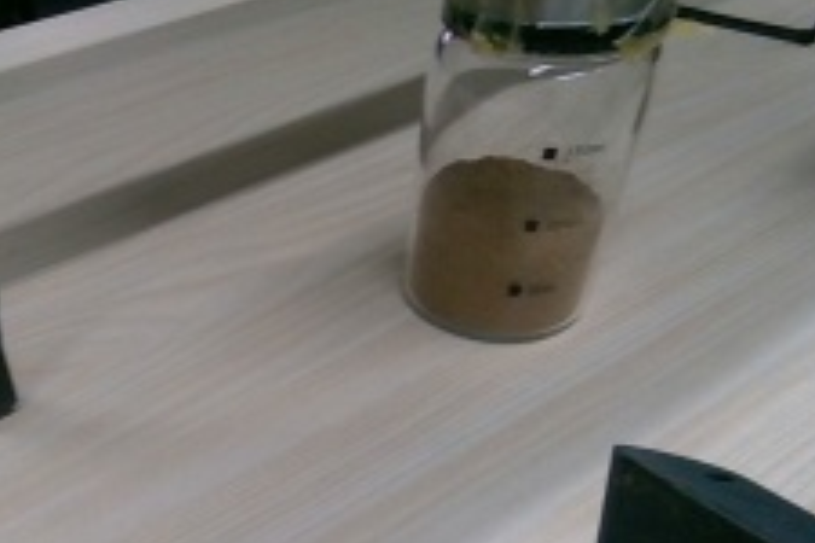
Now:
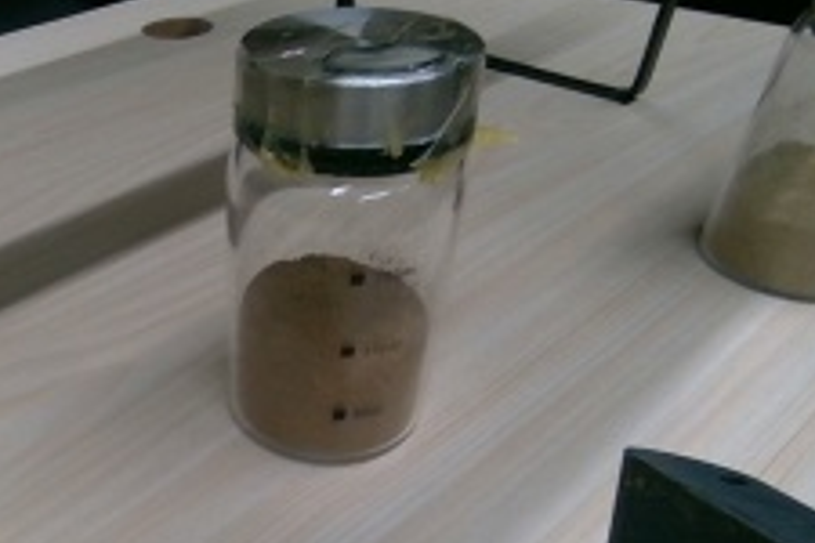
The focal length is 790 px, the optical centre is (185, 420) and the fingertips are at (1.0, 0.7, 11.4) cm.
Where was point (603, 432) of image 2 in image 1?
[769, 328]
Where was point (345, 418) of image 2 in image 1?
[520, 294]
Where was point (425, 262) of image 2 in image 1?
[613, 145]
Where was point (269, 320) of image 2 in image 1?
[449, 204]
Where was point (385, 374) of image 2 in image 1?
[561, 255]
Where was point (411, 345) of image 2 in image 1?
[590, 227]
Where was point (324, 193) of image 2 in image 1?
[526, 75]
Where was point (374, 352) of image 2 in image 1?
[555, 229]
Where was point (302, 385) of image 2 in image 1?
[480, 263]
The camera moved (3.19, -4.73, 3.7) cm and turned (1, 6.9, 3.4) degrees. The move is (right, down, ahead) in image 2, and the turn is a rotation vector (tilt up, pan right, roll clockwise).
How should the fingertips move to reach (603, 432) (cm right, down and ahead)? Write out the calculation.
Same point in image 1: (769, 328)
Lens distortion: small
Corrected for the turn = (769, 328) rotated by (-1, -6.9, -3.4) degrees = (627, 319)
Disparity in y = 319 - 432 = -113 px
Pixels from centre = 319 - 420 = -101 px
Depth = (focal length * move down - pixels from centre * move ahead) / disparity = (790 * (-4.73) - (-101) * 3.7) / (-113) = (-3736.7 - (-373.7)) / (-113) = -3363 / (-113) = 29.8 cm
Right of the camera = (x - centre x) * depth / focal length = (603 - 185) * 29.8 / 790 = 15.8 cm
Down from the camera = (y - centre y) * depth / focal length = (432 - 420) * 29.8 / 790 = 0.5 cm
From the fingertips = (right, down, depth) - fingertips = (15.8, 0.5, 29.8) - (1.0, 0.7, 11.4) = (14.8, -0.2, 18.4) cm
Would closing now pinch that exact spot? no
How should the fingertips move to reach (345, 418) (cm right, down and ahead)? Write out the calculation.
Same point in image 1: (520, 294)
Lens distortion: small
Corrected for the turn = (520, 294) rotated by (-1, -6.9, -3.4) degrees = (405, 297)
Disparity in y = 297 - 418 = -121 px
Pixels from centre = 297 - 420 = -123 px
Depth = (focal length * move down - pixels from centre * move ahead) / disparity = (790 * (-4.73) - (-123) * 3.7) / (-121) = (-3736.7 - (-455.1)) / (-121) = -3281.6 / (-121) = 27.1 cm
Right of the camera = (x - centre x) * depth / focal length = (345 - 185) * 27.1 / 790 = 5.5 cm
Down from the camera = (y - centre y) * depth / focal length = (418 - 420) * 27.1 / 790 = -0.1 cm
From the fingertips = (right, down, depth) - fingertips = (5.5, -0.1, 27.1) - (1.0, 0.7, 11.4) = (4.5, -0.8, 15.7) cm
Would closing now pinch that exact spot? no
